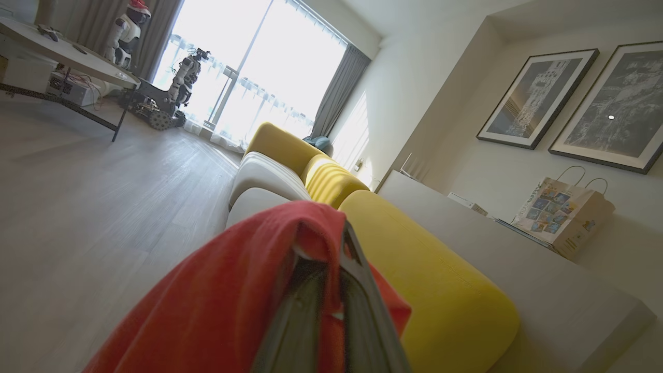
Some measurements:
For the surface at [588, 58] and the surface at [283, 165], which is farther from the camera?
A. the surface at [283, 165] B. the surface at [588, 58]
A
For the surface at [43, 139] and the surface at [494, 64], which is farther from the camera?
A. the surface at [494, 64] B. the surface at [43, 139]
A
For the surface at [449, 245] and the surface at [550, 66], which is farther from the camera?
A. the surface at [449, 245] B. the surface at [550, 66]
B
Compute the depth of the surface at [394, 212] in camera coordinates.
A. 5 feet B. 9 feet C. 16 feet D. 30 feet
A
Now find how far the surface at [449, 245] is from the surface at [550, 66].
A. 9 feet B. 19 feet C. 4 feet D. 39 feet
C
